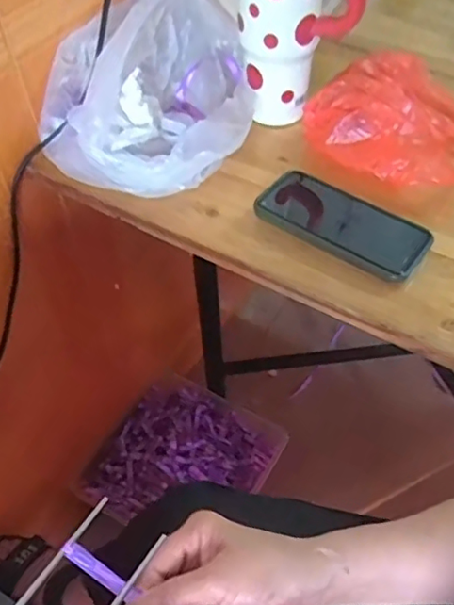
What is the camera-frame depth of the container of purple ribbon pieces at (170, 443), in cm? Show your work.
Opposite edges: (206, 389), (122, 524)
Physical span parallel to the image plane ≈ 29.6 cm
Apparent span = sqrt((206 - 122)^2 + (524 - 389)^2) = 159 px
Focal length ≈ 580 px
Distance = focal length * physical span / apparent span = 580 * 29.6 / 159 = 108.0 cm
